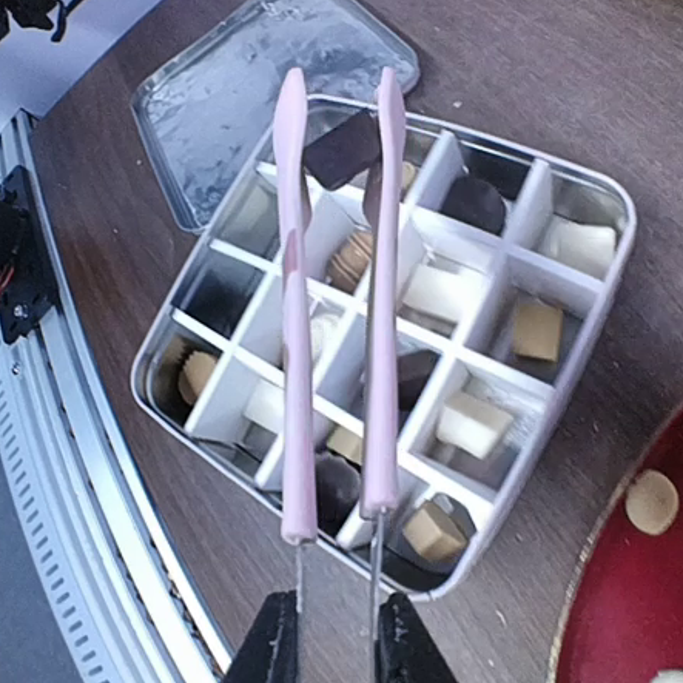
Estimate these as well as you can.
1. If the robot turned its wrist camera as little as possible so that the grey divided box @ <221, 310> ended up dead centre, would it turn right or left?
left
2. To put the tan round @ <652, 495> dead centre, is aiming the camera a bit more to the left the correct fix?
no
3. If one arm comes in from the left edge of the photo and another from the right, which arm is nearer to the grey divided box @ <221, 310>, left or right?
left
4. Would at least one of these be false in the camera view: 'the tan round is right of the gripper', 'the gripper is left of the tan round'?
no
